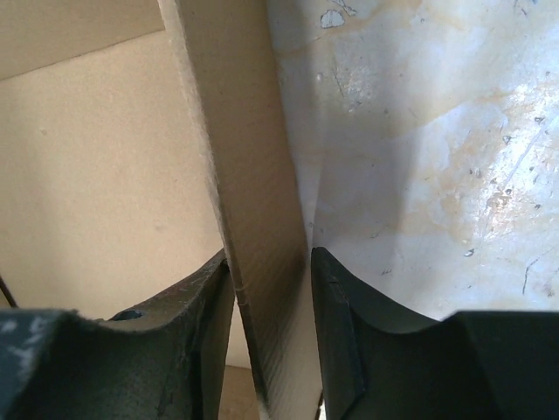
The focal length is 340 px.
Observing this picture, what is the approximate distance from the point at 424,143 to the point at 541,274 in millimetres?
64

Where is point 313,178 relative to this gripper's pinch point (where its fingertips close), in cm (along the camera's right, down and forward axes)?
(1.8, -3.4, -0.6)

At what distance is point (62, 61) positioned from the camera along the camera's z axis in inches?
6.71

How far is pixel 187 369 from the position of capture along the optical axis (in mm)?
71

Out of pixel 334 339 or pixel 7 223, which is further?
pixel 7 223

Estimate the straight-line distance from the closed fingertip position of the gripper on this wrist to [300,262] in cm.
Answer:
1.4

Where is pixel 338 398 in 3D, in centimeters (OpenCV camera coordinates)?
(1.6, 4.9, 9.0)

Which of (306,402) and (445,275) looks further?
(306,402)

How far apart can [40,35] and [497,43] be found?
18.4 centimetres

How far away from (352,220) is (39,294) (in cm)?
25.2

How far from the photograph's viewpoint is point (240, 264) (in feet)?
0.355

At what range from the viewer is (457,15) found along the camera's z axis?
10.6 cm

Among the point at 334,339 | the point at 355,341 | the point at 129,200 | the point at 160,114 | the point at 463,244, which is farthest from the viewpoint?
the point at 129,200

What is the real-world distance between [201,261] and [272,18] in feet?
0.409

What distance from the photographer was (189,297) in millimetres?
90

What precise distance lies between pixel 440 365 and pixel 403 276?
4.22 inches

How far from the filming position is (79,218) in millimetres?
214

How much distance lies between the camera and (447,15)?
0.107 metres

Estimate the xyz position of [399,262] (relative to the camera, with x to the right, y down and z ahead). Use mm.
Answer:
(50, 20, 142)

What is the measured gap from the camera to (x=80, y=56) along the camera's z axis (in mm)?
166

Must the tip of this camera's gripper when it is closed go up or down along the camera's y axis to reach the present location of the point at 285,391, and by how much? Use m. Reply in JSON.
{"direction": "down", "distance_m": 0.053}

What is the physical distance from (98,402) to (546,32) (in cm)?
13.9

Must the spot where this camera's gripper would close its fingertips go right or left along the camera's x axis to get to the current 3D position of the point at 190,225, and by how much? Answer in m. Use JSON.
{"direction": "left", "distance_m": 0.044}

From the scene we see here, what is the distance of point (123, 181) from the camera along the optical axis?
187 mm

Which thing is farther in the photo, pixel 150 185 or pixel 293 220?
pixel 150 185

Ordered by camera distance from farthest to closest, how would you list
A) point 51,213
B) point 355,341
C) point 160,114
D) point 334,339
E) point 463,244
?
1. point 51,213
2. point 160,114
3. point 463,244
4. point 334,339
5. point 355,341

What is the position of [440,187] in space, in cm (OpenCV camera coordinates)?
(6.0, -0.9, 12.6)
